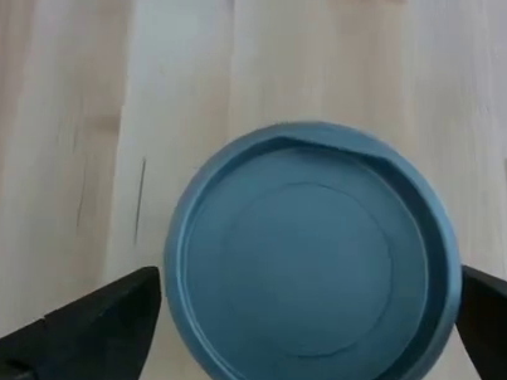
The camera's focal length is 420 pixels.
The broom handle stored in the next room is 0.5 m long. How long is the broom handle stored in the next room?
The broom handle is 0.5 m long.

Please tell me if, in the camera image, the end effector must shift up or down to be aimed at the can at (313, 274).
Up.

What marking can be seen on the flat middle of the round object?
A faint circular ring

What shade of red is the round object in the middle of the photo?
It's blue-grey, not red

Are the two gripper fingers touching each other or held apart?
Held apart

